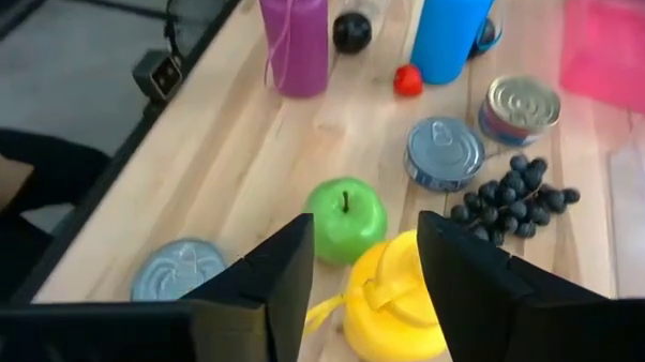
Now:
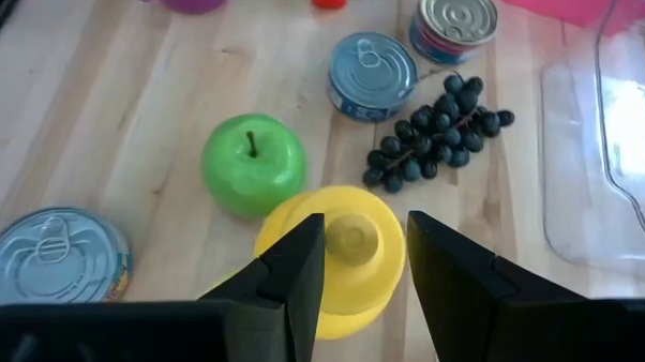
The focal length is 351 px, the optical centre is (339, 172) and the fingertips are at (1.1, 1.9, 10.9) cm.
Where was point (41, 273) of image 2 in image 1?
[175, 290]
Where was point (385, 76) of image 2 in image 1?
[456, 153]
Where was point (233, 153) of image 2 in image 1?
[329, 207]
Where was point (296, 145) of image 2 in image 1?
[380, 205]
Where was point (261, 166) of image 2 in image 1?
[352, 220]
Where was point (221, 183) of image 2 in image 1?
[318, 231]
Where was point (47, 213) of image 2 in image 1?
[183, 243]
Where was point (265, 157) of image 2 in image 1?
[355, 213]
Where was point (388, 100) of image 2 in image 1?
[458, 173]
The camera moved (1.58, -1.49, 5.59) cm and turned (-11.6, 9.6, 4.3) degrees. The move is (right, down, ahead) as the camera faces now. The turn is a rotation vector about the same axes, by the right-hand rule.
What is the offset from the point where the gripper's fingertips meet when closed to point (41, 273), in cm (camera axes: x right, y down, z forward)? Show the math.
Same point in image 1: (175, 290)
Lens distortion: small
Corrected for the turn = (175, 290) rotated by (11.6, -9.6, -4.3) degrees = (115, 237)
Disparity in x = 115 - 41 = 74 px
Pixels from centre = 115 - 339 = -224 px
Depth = (focal length · move right - pixels from centre · move ahead) / disparity = (351 · 1.58 - (-224) · 5.59) / 74 = (554.58 - (-1252.16)) / 74 = 1806.74 / 74 = 24.4 cm
Right of the camera ≈ -21.1 cm
Down from the camera ≈ 7.1 cm
From the fingertips = (right, down, depth) - fingertips = (-21.1, 7.1, 24.4) - (1.1, 1.9, 10.9) = (-22.2, 5.2, 13.5) cm
Between the fingers? no
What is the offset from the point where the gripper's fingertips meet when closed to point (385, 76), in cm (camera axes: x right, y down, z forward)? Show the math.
Same point in image 1: (456, 153)
Lens distortion: small
Corrected for the turn = (456, 153) rotated by (11.6, -9.6, -4.3) degrees = (392, 75)
Disparity in x = 392 - 385 = 7 px, too small to triangulate
Estimated depth ≈ 33.2 cm
Right of the camera = (x - centre x) · depth / focal length = (385 - 339) · 33.2 / 351 = 4.4 cm
Down from the camera = (y - centre y) · depth / focal length = (76 - 172) · 33.2 / 351 = -9.1 cm
From the fingertips = (right, down, depth) - fingertips = (4.4, -9.1, 33.2) - (1.1, 1.9, 10.9) = (3.3, -11.0, 22.3) cm
Between the fingers? no
